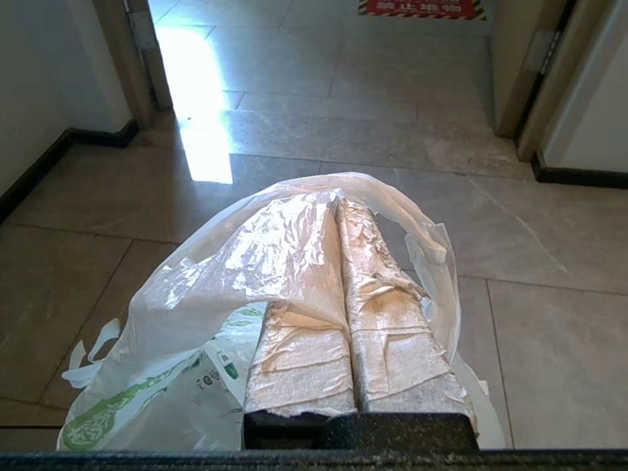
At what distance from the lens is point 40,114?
1126 mm

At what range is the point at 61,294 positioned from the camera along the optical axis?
2.898 ft

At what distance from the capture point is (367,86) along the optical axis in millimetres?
1527

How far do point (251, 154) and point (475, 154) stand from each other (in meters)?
0.648

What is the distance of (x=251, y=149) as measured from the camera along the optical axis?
4.118 ft

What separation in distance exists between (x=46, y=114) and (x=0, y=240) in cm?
38.3

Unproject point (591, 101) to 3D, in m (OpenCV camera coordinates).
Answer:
(0.638, -0.311, 1.002)

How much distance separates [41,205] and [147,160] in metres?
0.302

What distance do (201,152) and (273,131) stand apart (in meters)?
0.235

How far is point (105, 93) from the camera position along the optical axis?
1.163m

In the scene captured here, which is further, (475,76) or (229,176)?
(475,76)

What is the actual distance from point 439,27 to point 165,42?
122.7cm

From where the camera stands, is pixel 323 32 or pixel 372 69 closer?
pixel 372 69

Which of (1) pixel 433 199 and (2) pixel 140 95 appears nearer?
(1) pixel 433 199

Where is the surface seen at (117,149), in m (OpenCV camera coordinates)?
(-0.596, -0.260, 1.252)

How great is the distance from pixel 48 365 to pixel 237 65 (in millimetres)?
1283

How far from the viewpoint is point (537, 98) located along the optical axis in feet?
3.767

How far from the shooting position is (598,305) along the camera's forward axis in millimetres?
886

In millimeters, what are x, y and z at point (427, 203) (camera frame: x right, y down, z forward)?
(287, -81, 1098)

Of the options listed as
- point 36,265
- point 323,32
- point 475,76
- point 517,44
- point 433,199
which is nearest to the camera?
point 36,265

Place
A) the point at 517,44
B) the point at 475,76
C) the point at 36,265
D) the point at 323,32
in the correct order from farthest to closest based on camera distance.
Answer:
the point at 323,32, the point at 475,76, the point at 517,44, the point at 36,265

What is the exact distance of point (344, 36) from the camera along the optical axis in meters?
1.873

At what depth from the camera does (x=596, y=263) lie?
0.962m
